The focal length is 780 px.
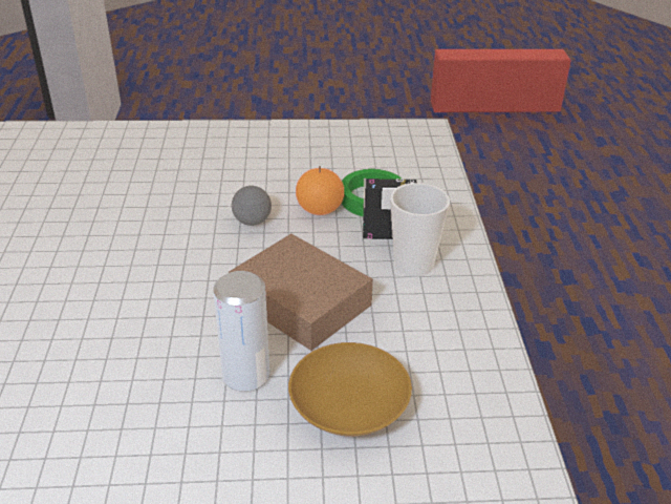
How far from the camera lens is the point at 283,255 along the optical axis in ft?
3.242

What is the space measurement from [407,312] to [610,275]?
154.3 cm

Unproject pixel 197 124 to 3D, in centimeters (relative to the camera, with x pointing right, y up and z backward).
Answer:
(-23.9, 22.1, -135.6)

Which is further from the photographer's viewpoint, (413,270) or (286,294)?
(413,270)

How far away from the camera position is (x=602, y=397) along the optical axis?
1.937 meters

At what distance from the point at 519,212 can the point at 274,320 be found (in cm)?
179.9

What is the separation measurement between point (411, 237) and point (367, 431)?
0.289 meters

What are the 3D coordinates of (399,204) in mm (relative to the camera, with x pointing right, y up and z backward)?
(84, 62, -1018)

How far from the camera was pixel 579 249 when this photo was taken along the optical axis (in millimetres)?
2430

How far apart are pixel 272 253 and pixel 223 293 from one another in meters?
0.208

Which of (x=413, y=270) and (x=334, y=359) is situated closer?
(x=334, y=359)

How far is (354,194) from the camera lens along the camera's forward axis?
3.887ft

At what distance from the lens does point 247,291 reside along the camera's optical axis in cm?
79.3

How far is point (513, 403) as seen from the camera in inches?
33.61

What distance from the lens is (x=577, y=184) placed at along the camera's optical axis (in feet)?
8.979

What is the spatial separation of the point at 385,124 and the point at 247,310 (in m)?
0.665

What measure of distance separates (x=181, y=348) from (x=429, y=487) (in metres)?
0.334

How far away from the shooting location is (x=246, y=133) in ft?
4.369

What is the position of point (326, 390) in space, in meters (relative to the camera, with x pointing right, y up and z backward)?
(-0.010, -0.152, -0.862)

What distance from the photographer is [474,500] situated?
2.475 ft
